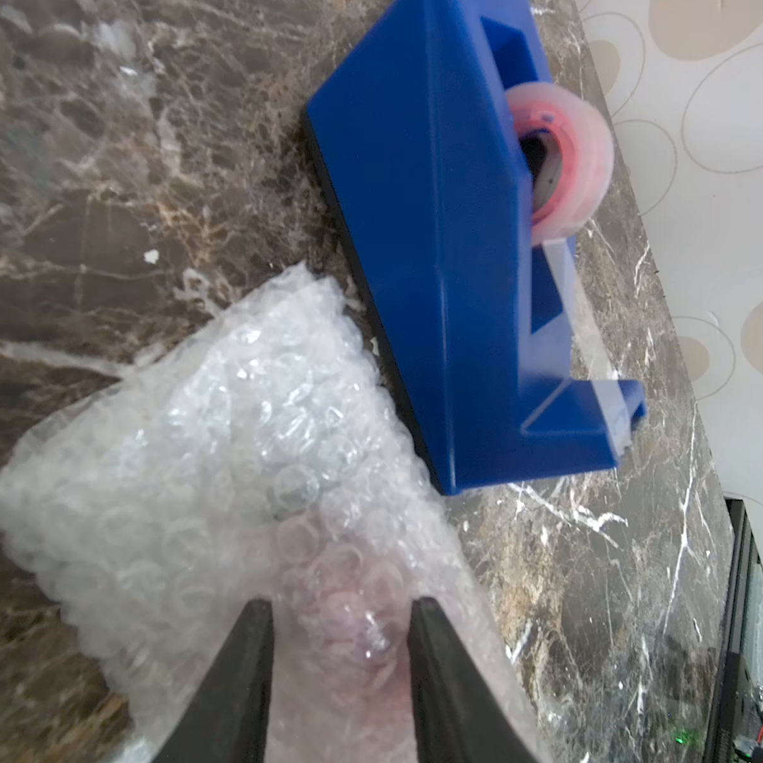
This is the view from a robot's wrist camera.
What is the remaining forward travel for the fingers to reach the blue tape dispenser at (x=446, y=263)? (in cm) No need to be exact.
Roughly 8 cm

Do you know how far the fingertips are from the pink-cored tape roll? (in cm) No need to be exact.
Roughly 13 cm

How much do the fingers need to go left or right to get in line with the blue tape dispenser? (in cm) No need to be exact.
3 cm to the right

